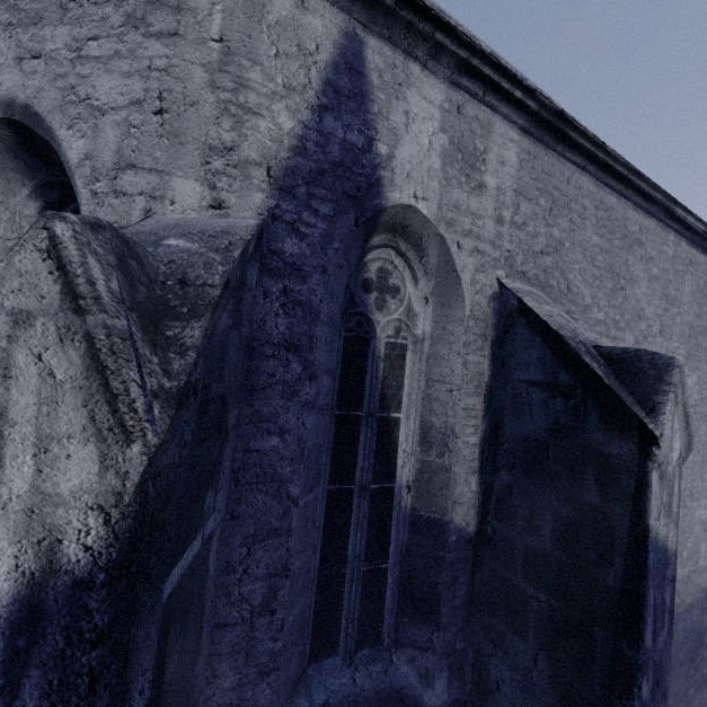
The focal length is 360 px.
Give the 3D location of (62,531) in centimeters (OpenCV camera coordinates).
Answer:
(-72, 44, 90)

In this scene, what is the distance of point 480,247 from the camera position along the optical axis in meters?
3.16

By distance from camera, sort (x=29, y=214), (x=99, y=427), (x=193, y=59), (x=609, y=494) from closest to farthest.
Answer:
1. (x=99, y=427)
2. (x=193, y=59)
3. (x=609, y=494)
4. (x=29, y=214)

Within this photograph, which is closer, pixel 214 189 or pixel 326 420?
pixel 214 189

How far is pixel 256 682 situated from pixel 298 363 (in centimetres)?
197

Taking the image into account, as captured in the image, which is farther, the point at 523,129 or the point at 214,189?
the point at 523,129

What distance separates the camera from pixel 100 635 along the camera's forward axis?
90 cm

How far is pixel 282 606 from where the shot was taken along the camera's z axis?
2303 mm

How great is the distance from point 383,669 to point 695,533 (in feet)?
18.9

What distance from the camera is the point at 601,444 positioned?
249 centimetres

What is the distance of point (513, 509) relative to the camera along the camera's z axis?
2959mm

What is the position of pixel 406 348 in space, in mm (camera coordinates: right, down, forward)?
(455, -39, 3101)

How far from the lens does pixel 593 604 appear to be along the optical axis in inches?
95.4

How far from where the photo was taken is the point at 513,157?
11.0 feet

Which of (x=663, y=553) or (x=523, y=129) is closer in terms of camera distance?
(x=663, y=553)

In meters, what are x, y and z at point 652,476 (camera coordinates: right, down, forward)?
(1.86, 0.76, 2.25)

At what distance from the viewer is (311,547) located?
2.61 m

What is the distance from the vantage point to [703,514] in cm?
578

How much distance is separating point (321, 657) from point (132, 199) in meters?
3.44

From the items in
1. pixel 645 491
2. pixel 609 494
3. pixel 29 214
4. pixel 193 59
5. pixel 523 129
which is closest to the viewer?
pixel 193 59

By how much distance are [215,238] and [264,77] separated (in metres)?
1.24

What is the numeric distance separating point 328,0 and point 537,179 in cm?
238

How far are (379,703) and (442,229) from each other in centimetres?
371
